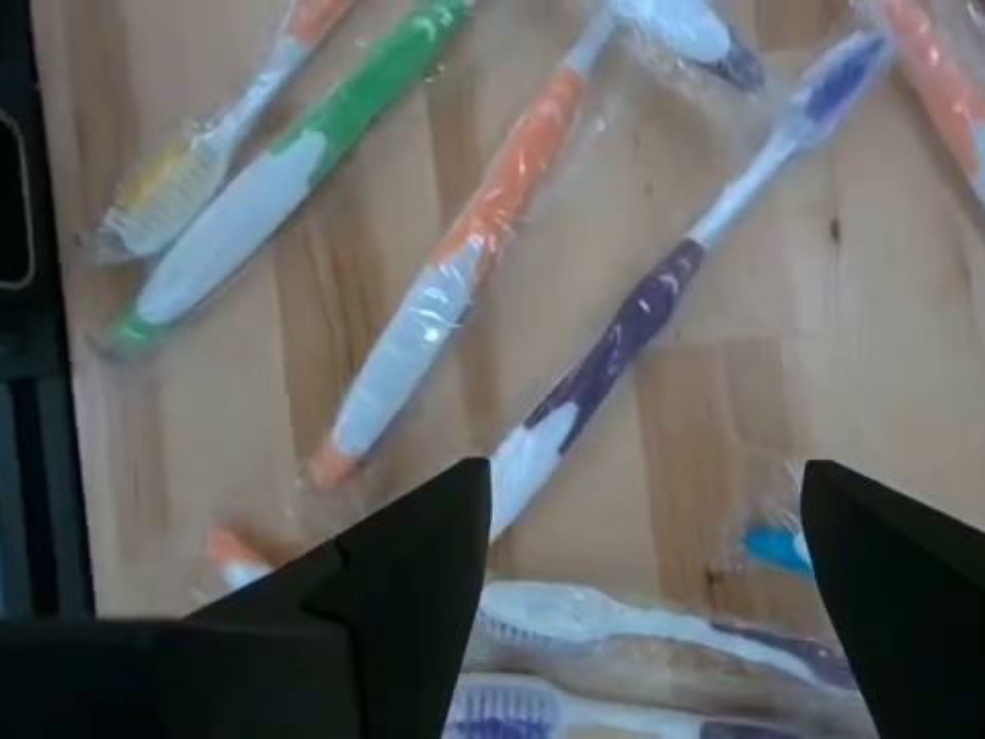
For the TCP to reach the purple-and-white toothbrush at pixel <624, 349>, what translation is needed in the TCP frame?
Left by 0.001 m; up by 0.003 m; forward by 0.060 m.
